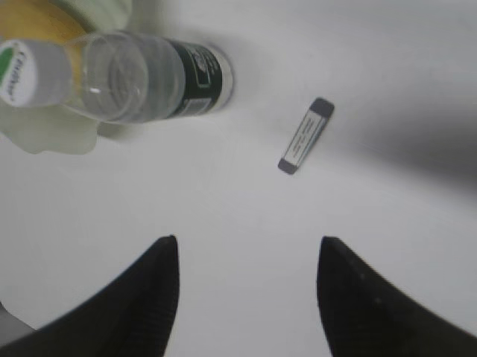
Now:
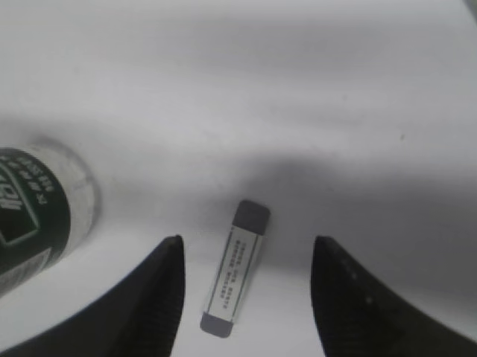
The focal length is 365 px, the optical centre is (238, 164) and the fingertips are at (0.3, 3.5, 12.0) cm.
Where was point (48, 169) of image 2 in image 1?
[216, 59]
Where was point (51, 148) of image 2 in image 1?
[216, 50]
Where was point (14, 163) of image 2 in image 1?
[202, 50]
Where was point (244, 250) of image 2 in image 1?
[312, 125]
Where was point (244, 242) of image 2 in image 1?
[313, 120]
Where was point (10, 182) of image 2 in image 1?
[202, 58]
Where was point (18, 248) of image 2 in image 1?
[201, 90]
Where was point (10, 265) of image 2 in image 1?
[196, 97]
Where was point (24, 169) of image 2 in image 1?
[207, 55]
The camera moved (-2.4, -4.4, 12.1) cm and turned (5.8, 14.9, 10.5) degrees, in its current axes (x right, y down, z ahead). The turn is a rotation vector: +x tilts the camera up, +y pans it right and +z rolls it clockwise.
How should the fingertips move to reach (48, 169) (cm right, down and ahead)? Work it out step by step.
Same point in image 1: (216, 59)
Lens distortion: small
With the camera's turn undone = (216, 59) rotated by (-5.8, -14.9, -10.5) degrees = (103, 108)
Shift in y = 108 - 169 = -61 px
Pixels from centre = 108 - 164 = -56 px
Depth = (focal length · move down - pixels from centre · move ahead) / shift = (365 · (-4.4) - (-56) · 12.1) / (-61) = (-1606 - (-677.6)) / (-61) = -928.4 / (-61) = 15.2 cm
Right of the camera = (x - centre x) · depth / focal length = (48 - 238) · 15.2 / 365 = -7.9 cm
Down from the camera = (y - centre y) · depth / focal length = (169 - 164) · 15.2 / 365 = 0.2 cm
From the fingertips = (right, down, depth) - fingertips = (-7.9, 0.2, 15.2) - (0.3, 3.5, 12.0) = (-8.2, -3.3, 3.2) cm
If I closed now, would that point be between the fingertips? no
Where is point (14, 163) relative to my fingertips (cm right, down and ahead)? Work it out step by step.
Same point in image 1: (202, 50)
Lens distortion: small
With the camera's turn undone = (202, 50) rotated by (-5.8, -14.9, -10.5) degrees = (86, 101)
Shift in x = 86 - 14 = 72 px
Pixels from centre = 86 - 238 = -152 px
Depth = (focal length · move right - pixels from centre · move ahead) / shift = (365 · (-2.4) - (-152) · 12.1) / 72 = (-876 - (-1839.2)) / 72 = 963.2 / 72 = 13.4 cm
Right of the camera = (x - centre x) · depth / focal length = (14 - 238) · 13.4 / 365 = -8.2 cm
Down from the camera = (y - centre y) · depth / focal length = (163 - 164) · 13.4 / 365 = 0.0 cm
From the fingertips = (right, down, depth) - fingertips = (-8.2, 0.0, 13.4) - (0.3, 3.5, 12.0) = (-8.5, -3.5, 1.4) cm
If I closed now, would that point be between the fingertips? no
